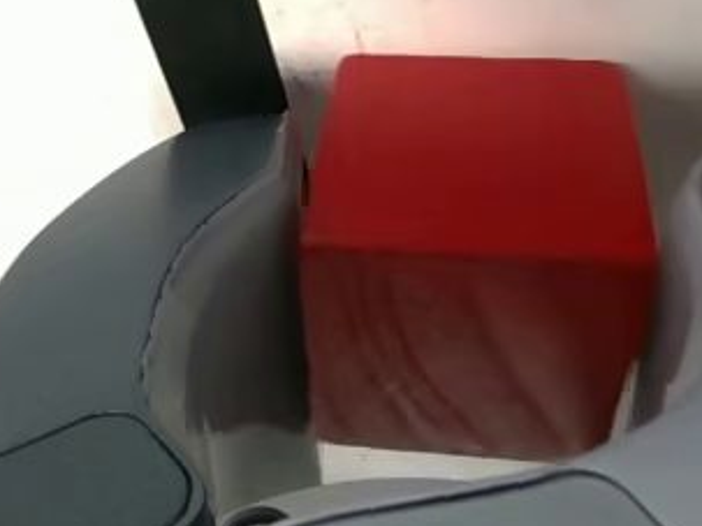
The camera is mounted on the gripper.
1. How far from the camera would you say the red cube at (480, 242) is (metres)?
The camera is 0.104 metres from the red cube at (480, 242).
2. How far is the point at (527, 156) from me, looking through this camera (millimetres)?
It's roughly 112 millimetres from the lens.
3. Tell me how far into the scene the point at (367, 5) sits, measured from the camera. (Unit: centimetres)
12.5 centimetres, roughly.
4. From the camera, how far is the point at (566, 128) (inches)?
About 4.5 inches.
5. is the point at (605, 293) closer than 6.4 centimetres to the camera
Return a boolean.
false
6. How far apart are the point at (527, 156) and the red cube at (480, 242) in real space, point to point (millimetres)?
I get 15 millimetres.
